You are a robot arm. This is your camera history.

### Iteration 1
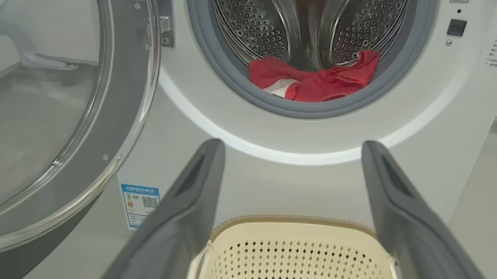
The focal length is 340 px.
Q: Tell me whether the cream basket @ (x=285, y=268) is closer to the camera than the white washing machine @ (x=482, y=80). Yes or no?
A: no

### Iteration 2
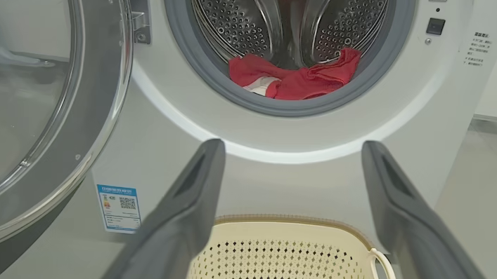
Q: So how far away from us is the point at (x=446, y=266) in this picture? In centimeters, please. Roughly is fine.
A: 6 cm

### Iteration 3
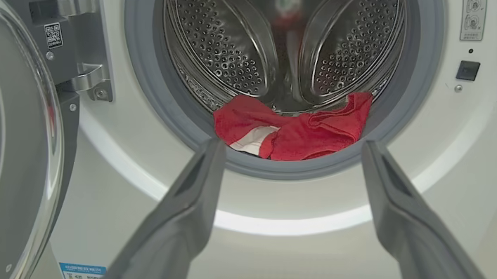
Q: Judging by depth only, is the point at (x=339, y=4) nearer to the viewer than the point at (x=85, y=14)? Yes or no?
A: no
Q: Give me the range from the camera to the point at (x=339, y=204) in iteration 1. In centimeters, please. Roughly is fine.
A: 58 cm
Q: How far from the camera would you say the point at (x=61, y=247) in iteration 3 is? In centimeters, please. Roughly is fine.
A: 49 cm
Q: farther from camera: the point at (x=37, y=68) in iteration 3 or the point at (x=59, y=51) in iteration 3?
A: the point at (x=59, y=51) in iteration 3
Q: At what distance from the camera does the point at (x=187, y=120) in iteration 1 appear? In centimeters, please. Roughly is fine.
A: 53 cm
